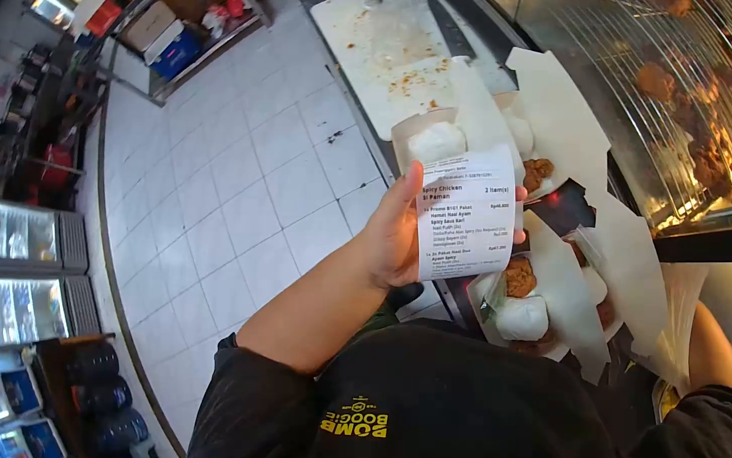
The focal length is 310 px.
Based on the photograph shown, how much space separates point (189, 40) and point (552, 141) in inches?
81.34

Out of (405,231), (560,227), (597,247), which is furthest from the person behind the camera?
(560,227)

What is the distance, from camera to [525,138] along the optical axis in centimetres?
47.5

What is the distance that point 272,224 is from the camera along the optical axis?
144.0cm

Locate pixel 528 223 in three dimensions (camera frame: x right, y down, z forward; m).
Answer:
(0.224, -0.011, 0.387)

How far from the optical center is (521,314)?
40.5 cm

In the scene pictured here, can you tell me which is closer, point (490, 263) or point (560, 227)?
point (490, 263)

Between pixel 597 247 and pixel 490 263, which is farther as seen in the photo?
pixel 597 247

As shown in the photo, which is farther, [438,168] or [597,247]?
[597,247]

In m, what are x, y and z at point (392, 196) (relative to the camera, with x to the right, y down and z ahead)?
(0.018, -0.022, 0.207)

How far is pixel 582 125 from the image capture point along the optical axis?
33.7 centimetres

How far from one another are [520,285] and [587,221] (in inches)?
7.08

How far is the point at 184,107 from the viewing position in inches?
68.81

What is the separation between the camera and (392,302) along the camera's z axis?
3.684 ft

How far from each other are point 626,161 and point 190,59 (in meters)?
2.266

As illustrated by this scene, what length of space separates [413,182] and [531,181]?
357mm

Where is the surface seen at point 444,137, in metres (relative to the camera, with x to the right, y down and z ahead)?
(0.120, -0.147, 0.462)

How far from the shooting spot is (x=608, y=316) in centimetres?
38.6

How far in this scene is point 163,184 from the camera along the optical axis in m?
1.651

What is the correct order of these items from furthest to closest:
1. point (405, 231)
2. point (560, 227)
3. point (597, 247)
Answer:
point (560, 227)
point (597, 247)
point (405, 231)

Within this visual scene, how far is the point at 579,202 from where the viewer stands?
0.445m

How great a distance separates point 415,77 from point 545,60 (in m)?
0.253

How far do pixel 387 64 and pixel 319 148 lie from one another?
92.1 centimetres
